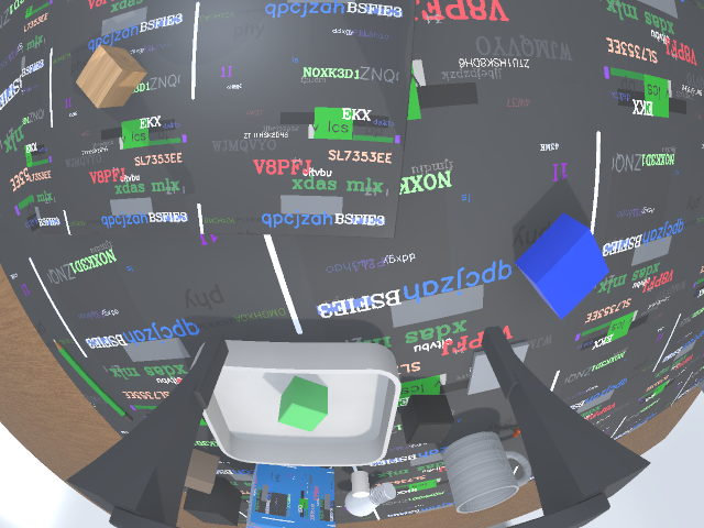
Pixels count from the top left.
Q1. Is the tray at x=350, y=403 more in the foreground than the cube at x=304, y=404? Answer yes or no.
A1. No.

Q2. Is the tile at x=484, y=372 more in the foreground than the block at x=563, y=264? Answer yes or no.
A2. No.

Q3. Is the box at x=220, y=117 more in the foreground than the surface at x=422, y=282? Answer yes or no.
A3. Yes.

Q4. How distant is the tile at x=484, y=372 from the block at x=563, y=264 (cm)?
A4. About 12.7 cm.

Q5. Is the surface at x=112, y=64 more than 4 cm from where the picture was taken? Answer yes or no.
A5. Yes.

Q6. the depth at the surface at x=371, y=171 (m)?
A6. About 0.153 m from the camera.

